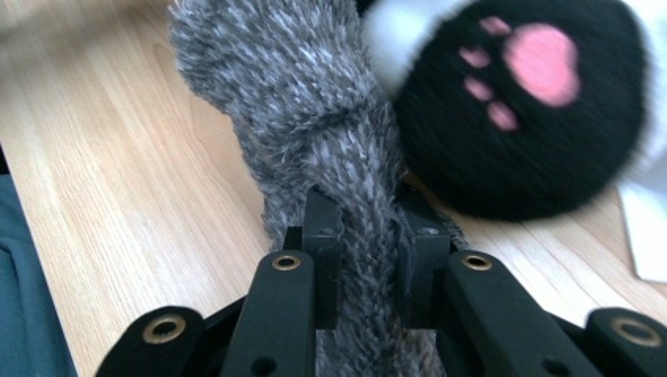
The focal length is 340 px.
Q1. Who's closer to the camera, pixel [353, 302] or pixel [304, 308]?
A1. Pixel [304, 308].

Q2. Where along the depth axis is pixel [195, 259], counting from the camera?
A2. Approximately 0.182 m.

Q3. So how far away from us is pixel [41, 69] in this picture?
A3. Approximately 0.253 m.

Q4. From the camera, how far is pixel [136, 198]?
A4. Approximately 0.201 m.

Q5. Pixel [468, 322] — depth?
A5. Approximately 0.059 m.

Q6. please estimate depth for pixel [294, 87]
A6. Approximately 0.086 m.

